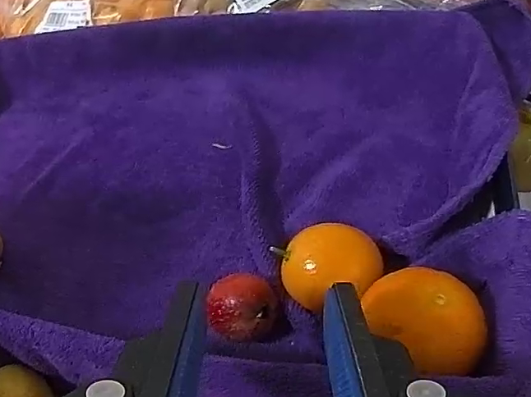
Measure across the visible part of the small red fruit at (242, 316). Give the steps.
Real size ≈ 2.2 cm
Edge pixels: (242, 274), (242, 341)
Size in the image = 341 − 274 = 67 px
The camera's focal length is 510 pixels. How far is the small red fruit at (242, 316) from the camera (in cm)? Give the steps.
Depth = focal length × real size ÷ size in the image = 510 × 2.2 ÷ 67 = 16.7 cm
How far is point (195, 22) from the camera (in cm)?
29.1
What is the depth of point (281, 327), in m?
0.167
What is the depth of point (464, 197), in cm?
16.4
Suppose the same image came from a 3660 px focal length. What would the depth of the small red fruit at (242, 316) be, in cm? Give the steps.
Depth = focal length × real size ÷ size in the image = 3660 × 2.2 ÷ 67 = 120.2 cm
